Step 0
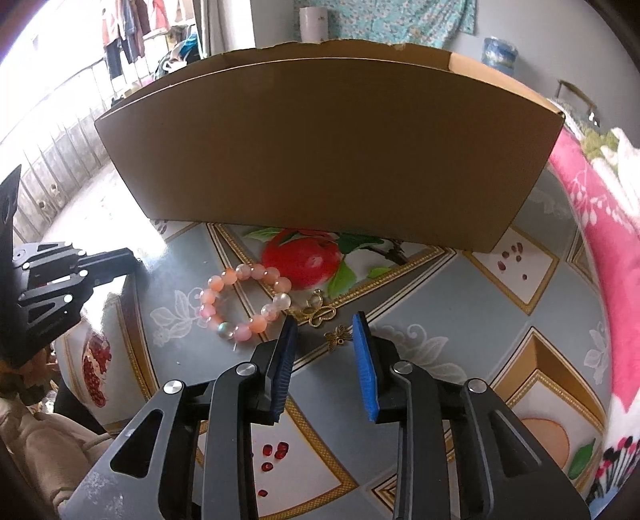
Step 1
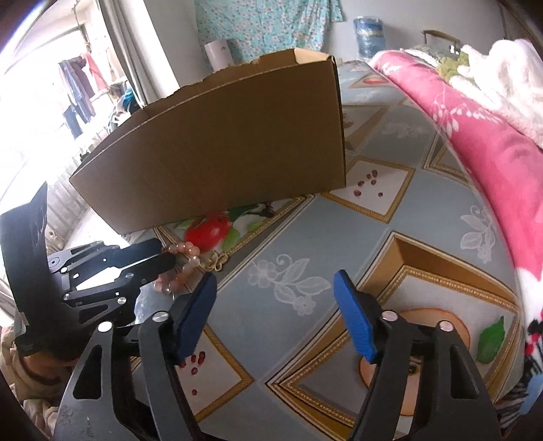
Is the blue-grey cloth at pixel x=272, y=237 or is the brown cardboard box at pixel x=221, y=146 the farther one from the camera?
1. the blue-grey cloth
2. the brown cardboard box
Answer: 1
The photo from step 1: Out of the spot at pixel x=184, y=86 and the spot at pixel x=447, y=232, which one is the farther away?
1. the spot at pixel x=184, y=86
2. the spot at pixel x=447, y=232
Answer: 1
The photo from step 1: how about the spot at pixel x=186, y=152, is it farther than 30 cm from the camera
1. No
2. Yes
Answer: 1
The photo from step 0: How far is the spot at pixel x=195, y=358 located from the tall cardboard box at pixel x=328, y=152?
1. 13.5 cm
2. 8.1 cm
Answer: 1
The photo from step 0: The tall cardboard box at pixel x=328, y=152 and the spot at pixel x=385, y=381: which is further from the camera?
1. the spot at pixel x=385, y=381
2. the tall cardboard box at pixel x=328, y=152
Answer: 2
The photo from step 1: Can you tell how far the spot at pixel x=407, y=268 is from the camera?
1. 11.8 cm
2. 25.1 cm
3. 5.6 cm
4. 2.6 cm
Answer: 1
